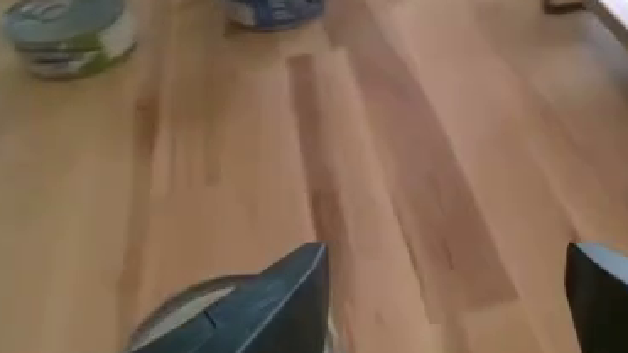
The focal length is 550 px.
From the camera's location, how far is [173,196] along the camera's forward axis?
326mm

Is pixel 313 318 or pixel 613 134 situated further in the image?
pixel 613 134

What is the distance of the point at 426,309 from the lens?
0.25m

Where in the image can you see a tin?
[188, 311]

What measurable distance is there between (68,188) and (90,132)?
49mm

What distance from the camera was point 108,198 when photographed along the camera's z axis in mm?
332

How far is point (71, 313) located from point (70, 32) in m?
0.21

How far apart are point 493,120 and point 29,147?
0.29 m

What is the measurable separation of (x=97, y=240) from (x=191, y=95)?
4.84 inches

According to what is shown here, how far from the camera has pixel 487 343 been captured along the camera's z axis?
233mm

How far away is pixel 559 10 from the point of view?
401 millimetres

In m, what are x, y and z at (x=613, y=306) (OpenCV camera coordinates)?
(0.047, 0.021, 0.081)

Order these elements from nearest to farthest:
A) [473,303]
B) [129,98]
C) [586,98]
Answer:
1. [473,303]
2. [586,98]
3. [129,98]

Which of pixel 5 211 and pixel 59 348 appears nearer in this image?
pixel 59 348

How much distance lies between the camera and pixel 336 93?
370 millimetres

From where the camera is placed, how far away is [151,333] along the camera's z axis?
0.23m

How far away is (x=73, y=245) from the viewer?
0.31 meters

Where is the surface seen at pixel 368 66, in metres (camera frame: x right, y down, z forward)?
(0.040, -0.077, 0.385)
